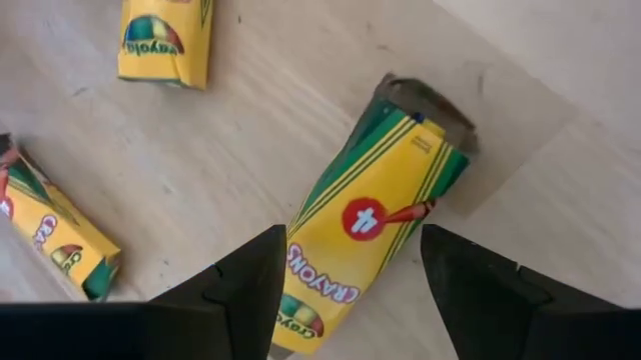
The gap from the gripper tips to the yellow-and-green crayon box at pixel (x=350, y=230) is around 0.6 centimetres.
